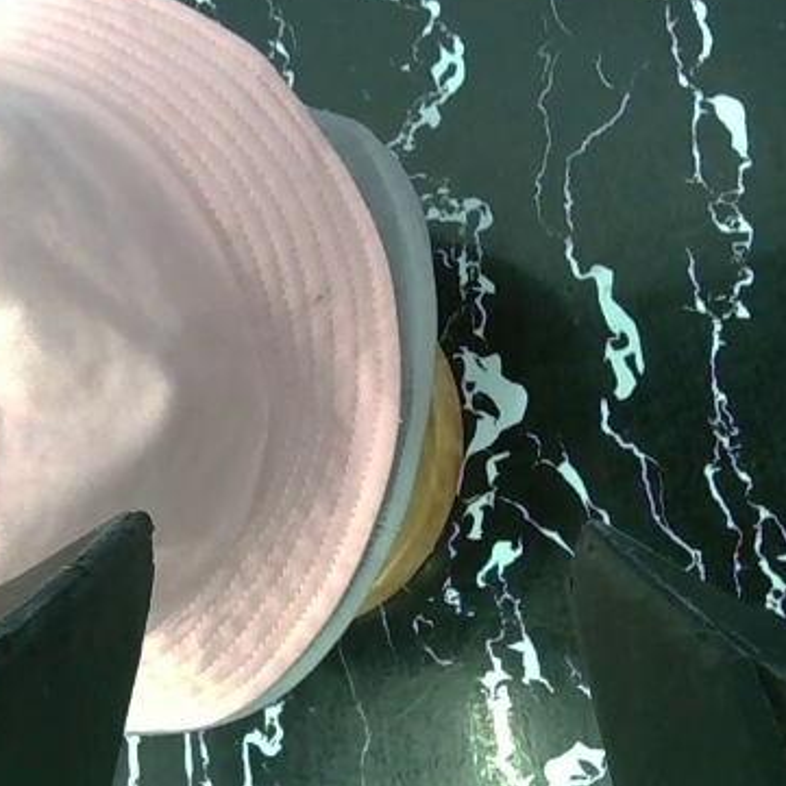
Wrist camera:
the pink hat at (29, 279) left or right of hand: left
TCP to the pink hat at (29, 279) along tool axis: 51 millimetres
